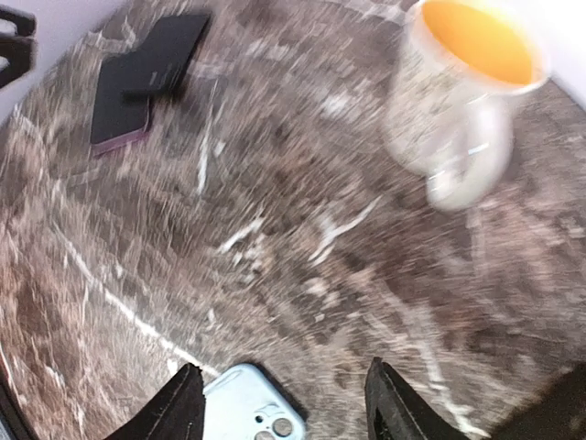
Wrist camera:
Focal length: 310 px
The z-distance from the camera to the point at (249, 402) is 8.0 inches.
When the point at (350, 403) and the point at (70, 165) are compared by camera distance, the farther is the point at (70, 165).
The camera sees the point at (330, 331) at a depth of 8.5 inches.
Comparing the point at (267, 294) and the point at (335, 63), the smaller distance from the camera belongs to the point at (267, 294).
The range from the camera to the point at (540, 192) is 8.8 inches.
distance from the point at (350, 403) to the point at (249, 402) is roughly 2.9 inches
